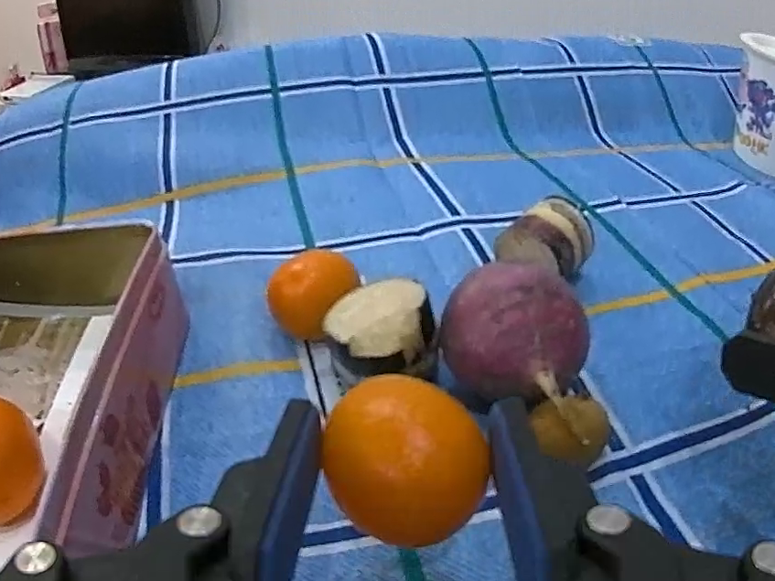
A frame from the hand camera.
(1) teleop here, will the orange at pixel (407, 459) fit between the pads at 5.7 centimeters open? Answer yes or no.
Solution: yes
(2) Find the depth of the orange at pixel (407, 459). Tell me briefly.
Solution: Roughly 10.7 centimeters from the viewpoint.
